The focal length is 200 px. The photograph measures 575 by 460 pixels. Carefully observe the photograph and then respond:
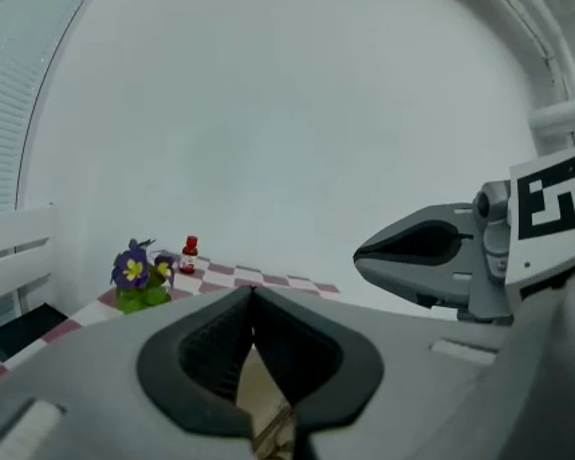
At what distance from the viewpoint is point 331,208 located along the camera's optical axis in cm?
72.5

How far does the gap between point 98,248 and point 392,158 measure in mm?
1204

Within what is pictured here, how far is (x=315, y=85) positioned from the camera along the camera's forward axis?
0.62 meters

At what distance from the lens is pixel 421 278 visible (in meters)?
0.14

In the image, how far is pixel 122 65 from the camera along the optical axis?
0.44 meters

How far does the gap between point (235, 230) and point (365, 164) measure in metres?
0.53

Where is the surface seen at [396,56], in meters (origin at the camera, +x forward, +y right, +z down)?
(0.661, 0.519, -0.722)

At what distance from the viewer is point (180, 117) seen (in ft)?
1.82

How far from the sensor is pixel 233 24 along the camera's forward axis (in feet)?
1.66

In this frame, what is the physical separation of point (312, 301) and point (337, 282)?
72.7 cm

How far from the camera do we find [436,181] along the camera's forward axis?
805mm

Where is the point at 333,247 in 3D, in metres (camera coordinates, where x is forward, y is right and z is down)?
(0.755, 0.166, 0.065)

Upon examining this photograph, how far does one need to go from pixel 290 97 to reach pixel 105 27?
88.6cm

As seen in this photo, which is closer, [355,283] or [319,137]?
[319,137]

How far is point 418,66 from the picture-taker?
0.69 m

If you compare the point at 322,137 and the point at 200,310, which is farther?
the point at 322,137

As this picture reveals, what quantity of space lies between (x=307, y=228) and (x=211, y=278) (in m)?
0.36

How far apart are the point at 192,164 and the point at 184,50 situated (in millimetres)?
449

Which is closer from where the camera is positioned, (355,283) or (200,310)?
(200,310)

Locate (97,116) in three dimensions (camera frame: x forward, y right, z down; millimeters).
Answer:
(473, -706, -403)

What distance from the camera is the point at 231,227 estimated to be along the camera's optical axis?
0.67 meters
